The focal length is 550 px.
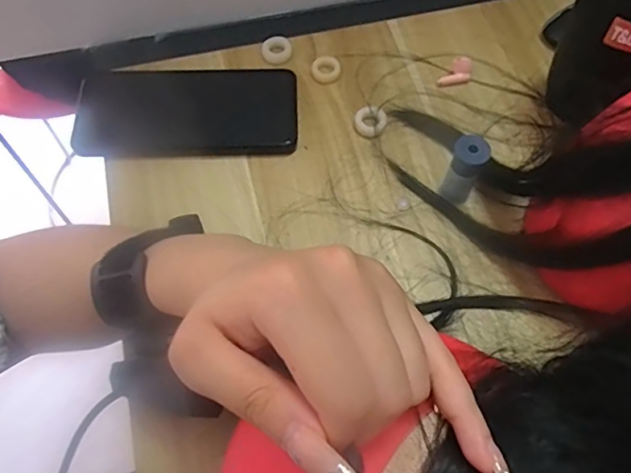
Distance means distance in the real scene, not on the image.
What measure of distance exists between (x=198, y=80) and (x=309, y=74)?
86mm

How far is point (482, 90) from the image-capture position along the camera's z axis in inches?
16.65

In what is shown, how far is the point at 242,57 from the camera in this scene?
17.22 inches

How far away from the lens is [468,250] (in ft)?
1.18

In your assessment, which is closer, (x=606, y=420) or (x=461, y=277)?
(x=606, y=420)

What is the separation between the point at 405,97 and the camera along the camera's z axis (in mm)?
416

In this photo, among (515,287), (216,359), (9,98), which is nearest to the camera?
(216,359)

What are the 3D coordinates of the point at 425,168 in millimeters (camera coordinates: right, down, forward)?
(78, -48, 389)

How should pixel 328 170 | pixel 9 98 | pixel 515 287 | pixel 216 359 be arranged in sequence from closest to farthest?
1. pixel 216 359
2. pixel 515 287
3. pixel 328 170
4. pixel 9 98

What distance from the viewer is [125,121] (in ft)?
1.34

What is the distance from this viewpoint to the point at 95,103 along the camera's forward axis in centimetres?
41.2

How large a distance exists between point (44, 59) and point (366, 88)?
0.859 feet

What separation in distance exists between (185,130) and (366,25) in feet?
0.58

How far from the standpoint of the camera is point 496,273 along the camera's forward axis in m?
0.35

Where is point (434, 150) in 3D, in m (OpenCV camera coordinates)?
(0.087, -0.063, 0.398)

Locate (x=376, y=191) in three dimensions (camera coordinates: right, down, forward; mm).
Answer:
(42, -32, 381)

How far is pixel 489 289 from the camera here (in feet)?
1.14

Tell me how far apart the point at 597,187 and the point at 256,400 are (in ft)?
0.72

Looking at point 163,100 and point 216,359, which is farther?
point 163,100

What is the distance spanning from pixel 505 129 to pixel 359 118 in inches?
4.28

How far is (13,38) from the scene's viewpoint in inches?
17.50

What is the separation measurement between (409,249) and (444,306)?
4.5 centimetres

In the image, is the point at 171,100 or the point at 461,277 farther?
the point at 171,100
